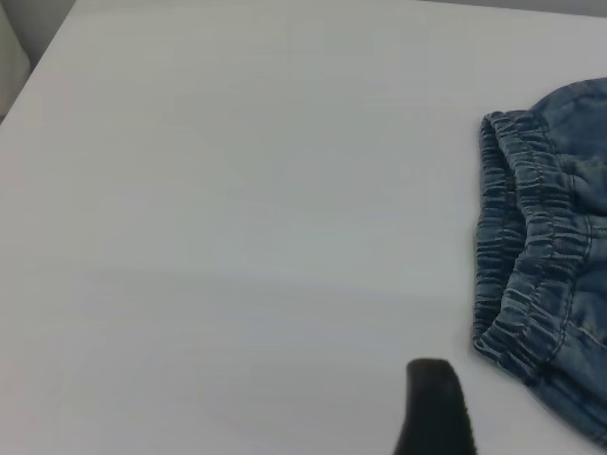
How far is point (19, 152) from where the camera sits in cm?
62.1

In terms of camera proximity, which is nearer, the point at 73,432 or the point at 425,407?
the point at 425,407

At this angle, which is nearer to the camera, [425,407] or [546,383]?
[425,407]

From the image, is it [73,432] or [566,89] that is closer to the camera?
[73,432]

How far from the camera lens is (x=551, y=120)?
627 mm

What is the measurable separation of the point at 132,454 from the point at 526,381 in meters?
0.255

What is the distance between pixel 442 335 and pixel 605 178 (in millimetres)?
199

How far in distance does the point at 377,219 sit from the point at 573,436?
0.216m

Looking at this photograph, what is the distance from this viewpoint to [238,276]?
534mm

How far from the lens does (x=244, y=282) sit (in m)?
0.531

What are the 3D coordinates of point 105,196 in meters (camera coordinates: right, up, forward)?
(-0.158, 0.024, 0.587)

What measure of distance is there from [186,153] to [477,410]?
321 millimetres

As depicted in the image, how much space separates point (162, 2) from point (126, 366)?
1.412 feet

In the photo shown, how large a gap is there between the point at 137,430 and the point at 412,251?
0.775ft

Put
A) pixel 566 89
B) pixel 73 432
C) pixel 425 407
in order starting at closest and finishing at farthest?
1. pixel 425 407
2. pixel 73 432
3. pixel 566 89

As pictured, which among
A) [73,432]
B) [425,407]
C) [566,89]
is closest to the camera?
[425,407]

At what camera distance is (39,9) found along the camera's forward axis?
36.60 inches

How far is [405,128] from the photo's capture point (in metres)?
0.641

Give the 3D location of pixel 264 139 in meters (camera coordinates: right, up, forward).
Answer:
(-0.034, 0.077, 0.633)

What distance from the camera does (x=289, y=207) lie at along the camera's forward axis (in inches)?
22.84

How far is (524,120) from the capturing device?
2.051 ft

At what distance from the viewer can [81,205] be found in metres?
0.581

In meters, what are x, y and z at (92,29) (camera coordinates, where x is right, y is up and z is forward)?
(-0.208, 0.196, 0.737)
